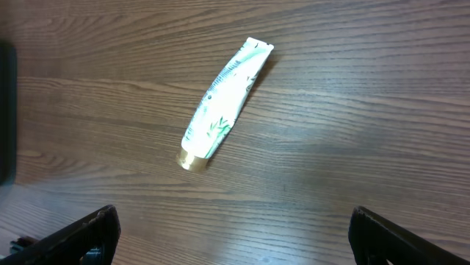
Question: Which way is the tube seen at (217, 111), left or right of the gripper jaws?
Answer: left

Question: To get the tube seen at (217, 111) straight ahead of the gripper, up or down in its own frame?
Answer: down

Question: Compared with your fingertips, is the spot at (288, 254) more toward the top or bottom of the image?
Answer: bottom

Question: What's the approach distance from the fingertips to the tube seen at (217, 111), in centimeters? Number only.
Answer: 24.4

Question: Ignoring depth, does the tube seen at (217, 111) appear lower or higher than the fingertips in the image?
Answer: higher

